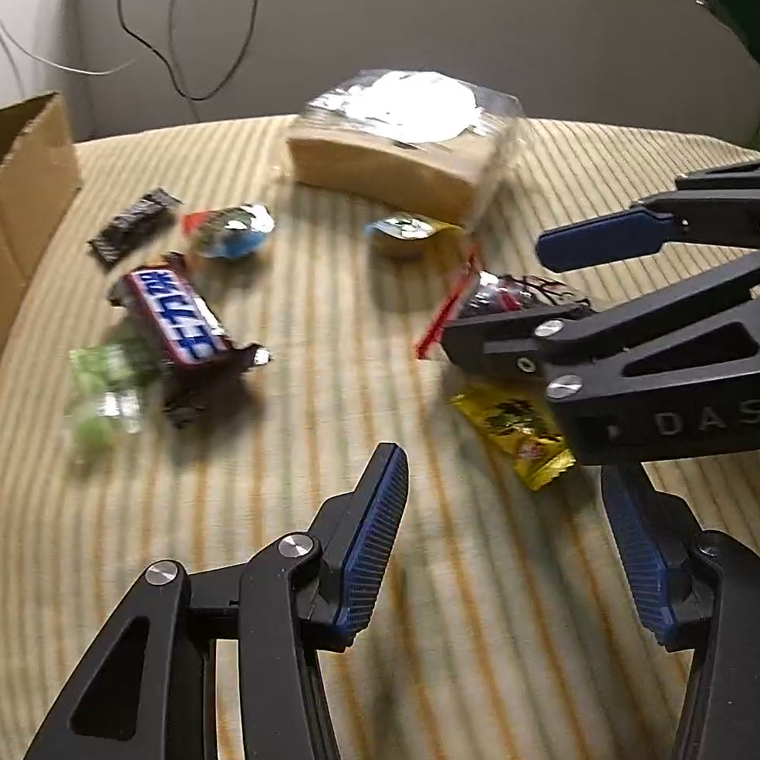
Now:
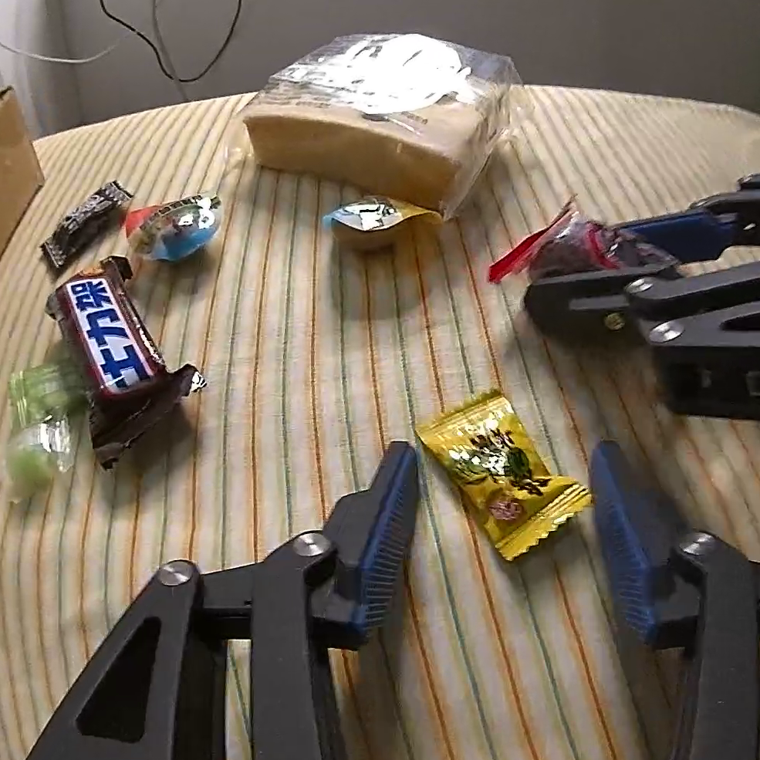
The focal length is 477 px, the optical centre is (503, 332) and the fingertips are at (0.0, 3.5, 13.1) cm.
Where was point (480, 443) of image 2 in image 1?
[504, 407]
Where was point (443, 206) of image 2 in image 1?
[464, 222]
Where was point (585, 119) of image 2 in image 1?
[577, 149]
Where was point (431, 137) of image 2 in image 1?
[453, 164]
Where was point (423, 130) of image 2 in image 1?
[447, 157]
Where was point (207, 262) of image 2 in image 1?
[258, 262]
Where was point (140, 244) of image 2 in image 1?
[198, 243]
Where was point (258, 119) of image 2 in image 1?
[300, 141]
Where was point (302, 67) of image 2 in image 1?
[335, 97]
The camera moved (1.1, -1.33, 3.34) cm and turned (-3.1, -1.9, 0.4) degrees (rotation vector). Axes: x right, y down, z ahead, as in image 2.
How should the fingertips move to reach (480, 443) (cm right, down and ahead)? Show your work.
Match in image 1: (504, 407)
Lens distortion: small
Without the rotation = (504, 407) rotated by (3.1, 1.9, -0.4) degrees = (520, 381)
Shift in y = 381 − 443 = -62 px
Pixels from centre = 381 − 332 = 49 px
Depth = (focal length × move down − pixels from centre × move ahead) / shift = (477 × (-1.33) − 49 × 3.34) / (-62) = (-634.41 − 163.66) / (-62) = -798.07 / (-62) = 12.9 cm
Right of the camera = (x − centre x) × depth / focal length = (480 − 503) × 12.9 / 477 = -0.6 cm
Down from the camera = (y − centre y) × depth / focal length = (443 − 332) × 12.9 / 477 = 3.0 cm
Offset = (right, down, depth) − fingertips = (-0.6, 3.0, 12.9) − (0.0, 3.5, 13.1) = (-0.6, -0.5, -0.2) cm
Between the fingers? yes
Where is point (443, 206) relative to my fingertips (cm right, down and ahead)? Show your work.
Match in image 1: (464, 222)
Lens distortion: small
Without the rotation = (464, 222) rotated by (3.1, 1.9, -0.4) degrees = (479, 195)
Shift in x = 479 − 443 = 36 px
Pixels from centre = 479 − 503 = -24 px
Depth = (focal length × move right − pixels from centre × move ahead) / shift = (477 × 1.1 − (-24) × 3.34) / 36 = (524.7 − (-80.16)) / 36 = 604.86 / 36 = 16.8 cm
Right of the camera ≈ -2.2 cm
Down from the camera ≈ -4.6 cm
Offset = (right, down, depth) − fingertips = (-2.2, -4.6, 16.8) − (0.0, 3.5, 13.1) = (-2.2, -8.1, 3.7) cm
Between the fingers? no
